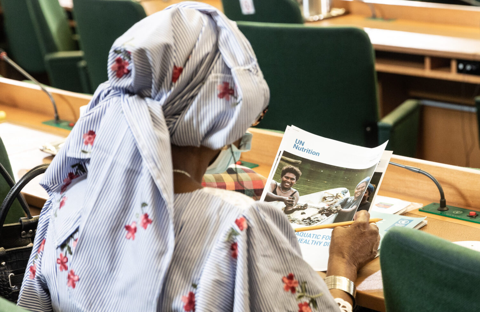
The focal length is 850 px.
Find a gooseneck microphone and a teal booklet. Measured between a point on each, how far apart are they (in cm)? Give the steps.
Gooseneck microphone: pixel (433, 178), depth ≈ 199.2 cm
Teal booklet: pixel (396, 222), depth ≈ 189.0 cm
Offset in the image plane ≈ 14.1 cm
Depth offset = 199.2 - 189.0 = 10.2 cm
Distance = √(offset in the image plane² + depth offset²) = √(14.1² + 10.2²) = 17.4 cm
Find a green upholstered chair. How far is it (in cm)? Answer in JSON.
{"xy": [328, 85], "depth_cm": 275.3}
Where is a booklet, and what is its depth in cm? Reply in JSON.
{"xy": [319, 186], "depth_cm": 192.3}
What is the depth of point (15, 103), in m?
3.00
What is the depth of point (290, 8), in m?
3.16
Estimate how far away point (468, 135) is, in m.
3.54
